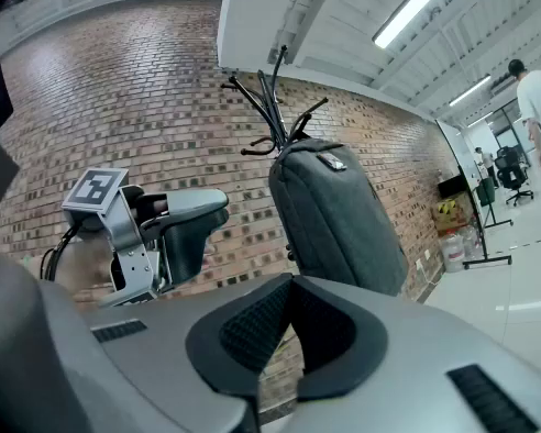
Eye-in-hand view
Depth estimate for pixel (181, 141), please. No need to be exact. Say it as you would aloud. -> eighty-five centimetres
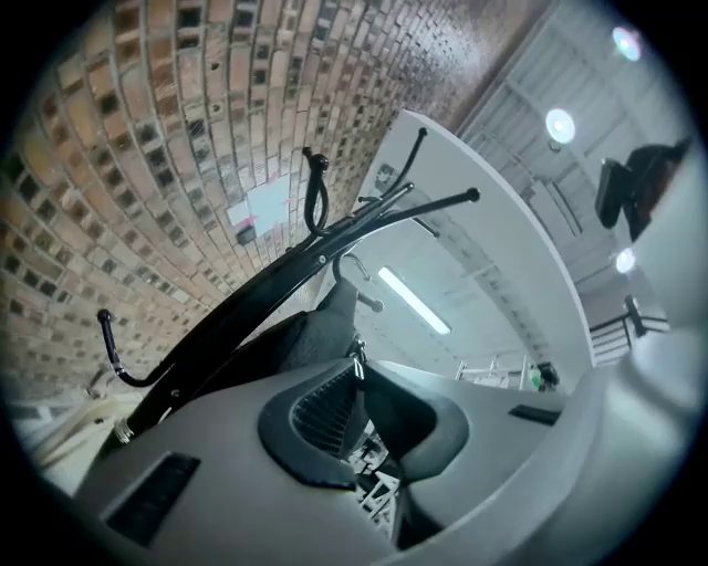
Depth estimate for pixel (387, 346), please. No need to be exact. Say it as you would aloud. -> three hundred eighty-six centimetres
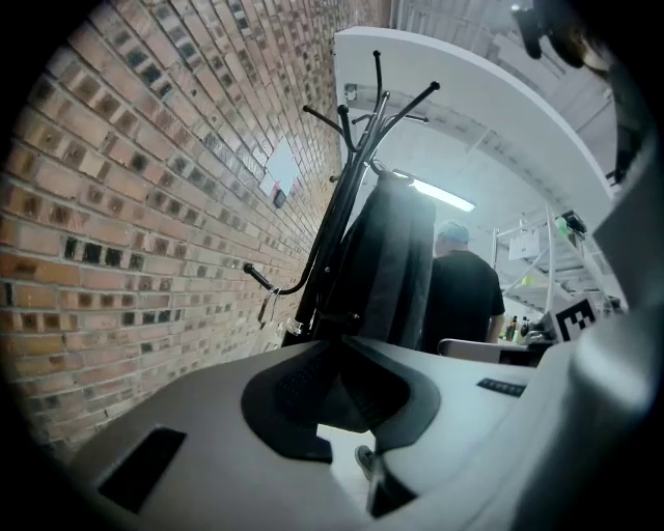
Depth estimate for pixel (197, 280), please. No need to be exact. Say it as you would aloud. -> forty-eight centimetres
